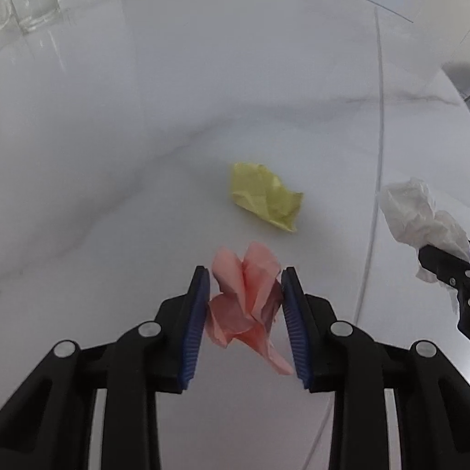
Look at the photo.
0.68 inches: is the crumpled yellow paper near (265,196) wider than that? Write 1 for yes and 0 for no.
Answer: 1
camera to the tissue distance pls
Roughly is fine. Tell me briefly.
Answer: 6 inches from the camera.
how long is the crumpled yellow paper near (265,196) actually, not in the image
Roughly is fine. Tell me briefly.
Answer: 2 inches end to end.
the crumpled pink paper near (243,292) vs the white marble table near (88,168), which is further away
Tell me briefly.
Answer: The white marble table, it's more distant.
